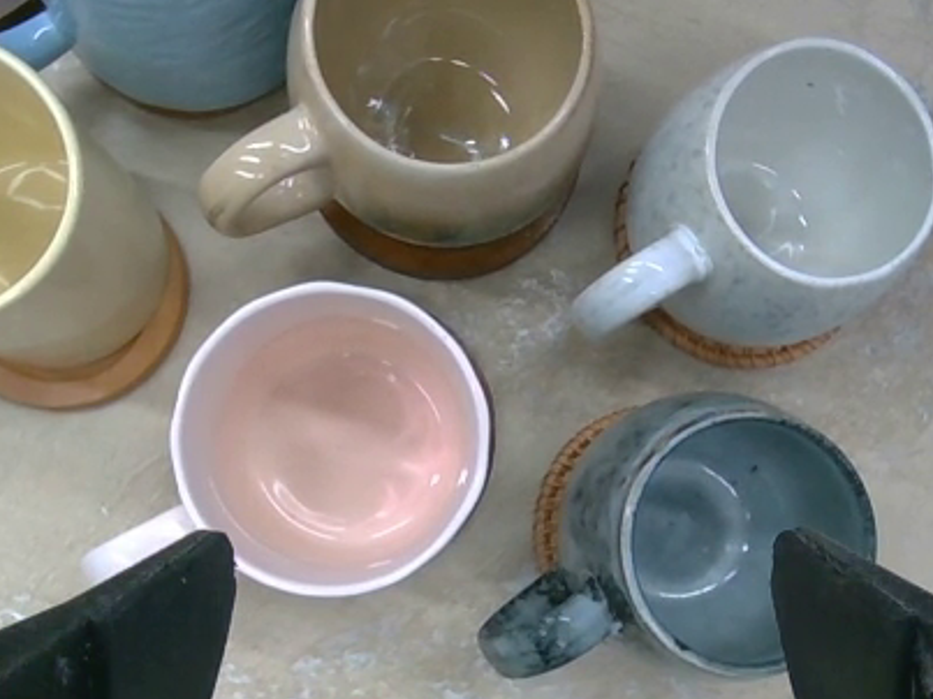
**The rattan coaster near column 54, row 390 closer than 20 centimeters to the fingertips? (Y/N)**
N

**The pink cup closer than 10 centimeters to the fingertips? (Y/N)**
N

